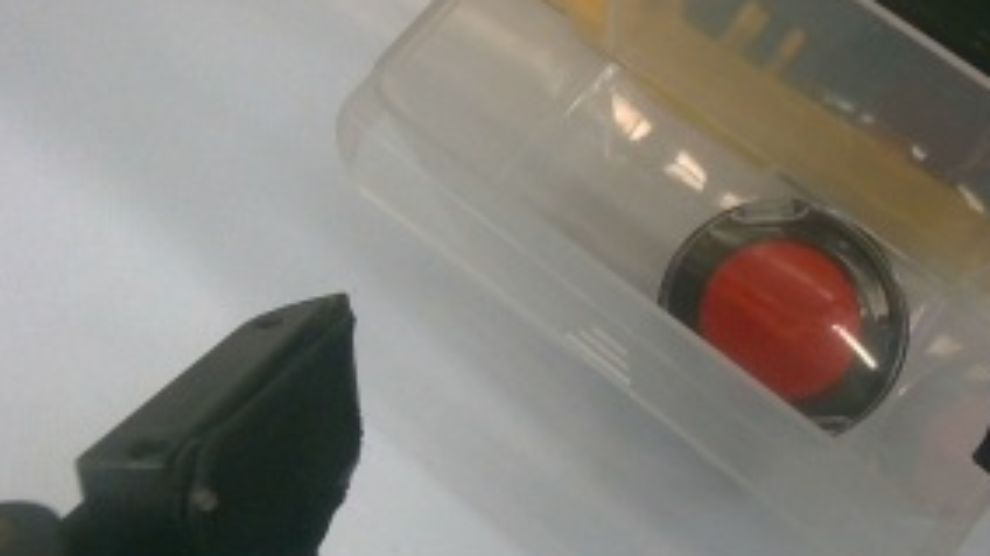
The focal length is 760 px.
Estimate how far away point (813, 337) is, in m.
0.187
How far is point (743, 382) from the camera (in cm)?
11.3
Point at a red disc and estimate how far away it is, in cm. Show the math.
Position in the image: (781, 305)
Opposite edges: (721, 262), (848, 361)
Apparent size = √((848 - 721)² + (361 - 262)²) = 161 px
True size ≈ 3.9 cm
Depth = focal length × true size / apparent size = 760 × 3.9 / 161 = 18.4 cm
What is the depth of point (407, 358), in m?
0.219
